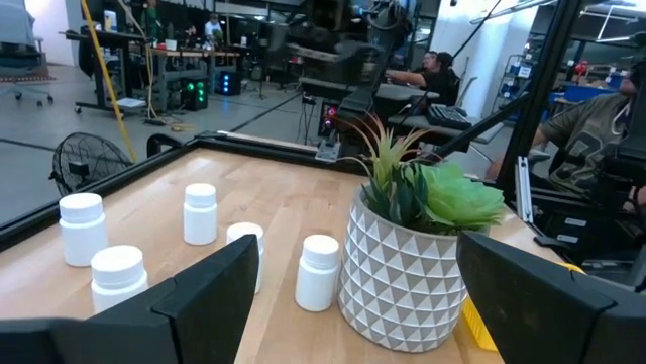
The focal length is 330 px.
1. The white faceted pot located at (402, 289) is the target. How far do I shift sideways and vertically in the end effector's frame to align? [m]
To line the gripper up with the white faceted pot located at (402, 289) in its own frame, it should move 0.055 meters right and 0.123 meters down.
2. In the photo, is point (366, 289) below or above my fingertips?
In the photo, point (366, 289) is below the fingertips.
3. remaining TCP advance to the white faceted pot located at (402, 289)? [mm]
The along-axis distance from the fingertips to the white faceted pot located at (402, 289) works out to 136 millimeters.
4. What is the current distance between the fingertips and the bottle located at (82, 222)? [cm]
Straight-line range from the fingertips to the bottle located at (82, 222): 34.4 centimeters.
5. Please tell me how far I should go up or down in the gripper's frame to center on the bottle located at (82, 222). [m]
The up/down move of the end effector in its own frame that lines it up with the bottle located at (82, 222) is 0.094 meters down.
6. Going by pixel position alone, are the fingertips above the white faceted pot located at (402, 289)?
Yes.
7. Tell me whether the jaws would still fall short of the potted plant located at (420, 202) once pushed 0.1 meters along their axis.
Yes
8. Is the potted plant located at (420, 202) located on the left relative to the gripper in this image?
No
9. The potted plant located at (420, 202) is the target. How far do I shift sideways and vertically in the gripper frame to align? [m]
To line the gripper up with the potted plant located at (420, 202) in its own frame, it should move 0.067 meters right and 0.049 meters down.
